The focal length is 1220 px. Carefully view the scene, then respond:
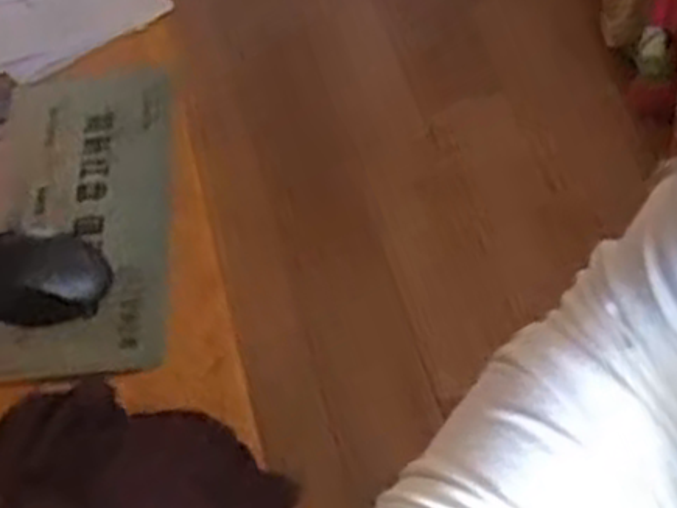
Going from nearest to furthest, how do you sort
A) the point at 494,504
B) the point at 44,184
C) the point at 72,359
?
1. the point at 494,504
2. the point at 72,359
3. the point at 44,184

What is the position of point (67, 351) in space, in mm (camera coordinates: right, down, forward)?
(-166, 60, 739)

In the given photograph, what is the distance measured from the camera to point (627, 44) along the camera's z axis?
1.91 metres

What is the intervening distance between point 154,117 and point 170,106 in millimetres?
15

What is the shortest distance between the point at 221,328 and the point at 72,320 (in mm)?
93

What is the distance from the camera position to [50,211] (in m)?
0.84

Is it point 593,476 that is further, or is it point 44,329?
point 44,329

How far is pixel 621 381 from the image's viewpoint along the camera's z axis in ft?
1.12

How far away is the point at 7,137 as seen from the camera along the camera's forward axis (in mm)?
890

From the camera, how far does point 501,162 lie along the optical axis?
2097mm

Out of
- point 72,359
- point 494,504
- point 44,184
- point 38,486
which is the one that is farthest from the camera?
point 44,184

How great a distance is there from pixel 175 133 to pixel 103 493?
1.112 feet

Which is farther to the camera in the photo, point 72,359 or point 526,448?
point 72,359

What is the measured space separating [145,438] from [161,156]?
0.905 ft

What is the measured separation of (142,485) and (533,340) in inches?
12.76

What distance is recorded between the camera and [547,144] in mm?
2131

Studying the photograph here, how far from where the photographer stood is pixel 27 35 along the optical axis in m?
1.05

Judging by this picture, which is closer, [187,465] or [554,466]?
[554,466]

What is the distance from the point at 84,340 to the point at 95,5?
0.43 m

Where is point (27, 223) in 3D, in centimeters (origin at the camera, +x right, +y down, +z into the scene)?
(-21.8, -2.1, 84.1)

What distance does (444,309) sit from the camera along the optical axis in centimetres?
209.5

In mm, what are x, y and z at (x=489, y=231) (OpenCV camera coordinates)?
(257, -39, 2099)

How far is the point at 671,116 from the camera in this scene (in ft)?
6.01
